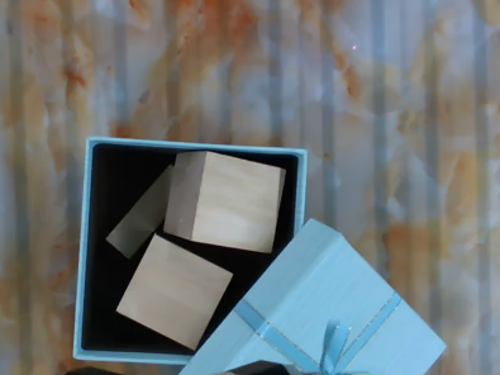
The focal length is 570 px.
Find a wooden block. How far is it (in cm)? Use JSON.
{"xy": [170, 299], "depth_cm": 37.8}
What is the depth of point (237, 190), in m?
0.368
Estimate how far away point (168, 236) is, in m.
0.423
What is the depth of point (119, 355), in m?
0.396
